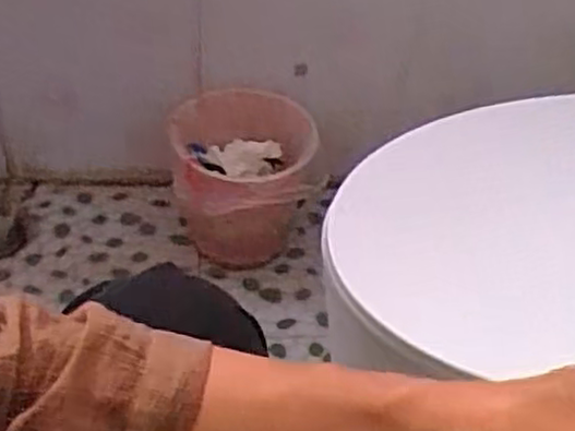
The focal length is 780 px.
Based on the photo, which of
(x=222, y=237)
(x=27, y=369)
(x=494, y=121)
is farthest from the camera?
(x=222, y=237)

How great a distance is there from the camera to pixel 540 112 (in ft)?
2.565

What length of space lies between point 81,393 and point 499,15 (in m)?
1.081

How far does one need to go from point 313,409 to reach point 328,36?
111.1 centimetres

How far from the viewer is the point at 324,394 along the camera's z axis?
0.365 m

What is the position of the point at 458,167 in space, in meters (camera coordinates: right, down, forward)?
(0.179, -0.050, 0.819)

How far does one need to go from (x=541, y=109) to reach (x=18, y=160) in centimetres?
86.5

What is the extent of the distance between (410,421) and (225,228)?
82.1 centimetres

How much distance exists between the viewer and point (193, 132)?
1247 millimetres

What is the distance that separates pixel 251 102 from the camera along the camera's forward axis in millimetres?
1256

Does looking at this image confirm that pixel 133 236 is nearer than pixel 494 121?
No

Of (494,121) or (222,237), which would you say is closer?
(494,121)

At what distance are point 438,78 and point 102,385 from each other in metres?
1.166

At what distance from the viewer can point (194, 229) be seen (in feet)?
3.980

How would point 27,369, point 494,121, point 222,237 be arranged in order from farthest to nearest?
1. point 222,237
2. point 494,121
3. point 27,369

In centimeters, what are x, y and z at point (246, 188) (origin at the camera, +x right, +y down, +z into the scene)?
(-5.6, -3.7, 106.1)

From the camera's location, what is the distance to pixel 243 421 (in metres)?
0.364

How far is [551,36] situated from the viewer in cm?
127.8

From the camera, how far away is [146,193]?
1.292 meters

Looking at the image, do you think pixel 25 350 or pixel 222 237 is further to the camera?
pixel 222 237

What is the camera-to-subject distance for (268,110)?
1256 mm

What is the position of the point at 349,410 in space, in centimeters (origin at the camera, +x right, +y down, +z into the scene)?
(2.9, 9.2, 36.1)

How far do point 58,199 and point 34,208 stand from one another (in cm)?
4.2
